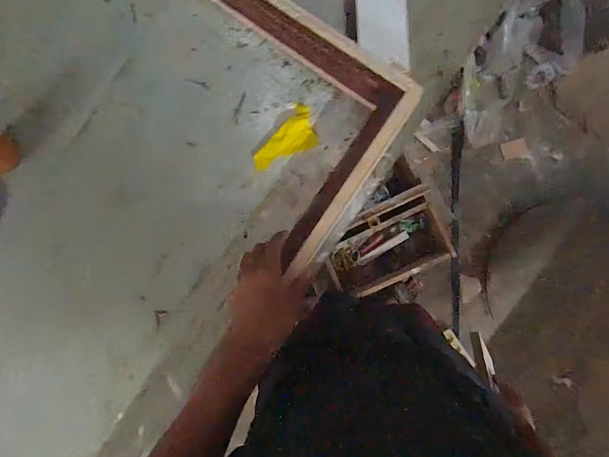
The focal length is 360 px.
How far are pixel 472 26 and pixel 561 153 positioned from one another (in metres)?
0.585

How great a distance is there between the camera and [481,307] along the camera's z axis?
4.276ft

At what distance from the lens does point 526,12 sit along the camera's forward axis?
1.138 m

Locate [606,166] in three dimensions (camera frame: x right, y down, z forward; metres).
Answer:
(1.027, -0.211, 1.213)

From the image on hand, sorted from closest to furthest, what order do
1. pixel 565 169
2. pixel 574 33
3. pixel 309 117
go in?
pixel 309 117, pixel 574 33, pixel 565 169

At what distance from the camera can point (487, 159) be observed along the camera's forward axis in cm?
136.7

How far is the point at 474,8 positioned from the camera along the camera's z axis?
1.099 metres

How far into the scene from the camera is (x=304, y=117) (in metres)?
0.525

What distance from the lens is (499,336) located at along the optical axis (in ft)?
4.291

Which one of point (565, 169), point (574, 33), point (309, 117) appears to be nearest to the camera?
point (309, 117)

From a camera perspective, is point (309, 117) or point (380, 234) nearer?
point (309, 117)

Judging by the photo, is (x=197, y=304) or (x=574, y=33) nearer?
(x=197, y=304)

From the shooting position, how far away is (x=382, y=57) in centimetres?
50.6

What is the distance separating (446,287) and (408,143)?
55.3 cm

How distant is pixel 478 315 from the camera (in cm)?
130.5

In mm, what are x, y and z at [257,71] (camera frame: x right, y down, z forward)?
(-72, -239, 545)

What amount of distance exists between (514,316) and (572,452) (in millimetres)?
478

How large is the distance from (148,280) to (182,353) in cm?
12.2

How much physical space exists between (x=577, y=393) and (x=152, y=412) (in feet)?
4.456

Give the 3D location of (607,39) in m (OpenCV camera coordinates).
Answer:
(0.991, -0.618, 1.166)

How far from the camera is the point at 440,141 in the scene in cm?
128.8

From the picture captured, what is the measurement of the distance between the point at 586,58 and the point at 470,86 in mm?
404

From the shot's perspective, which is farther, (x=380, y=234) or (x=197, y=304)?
(x=380, y=234)
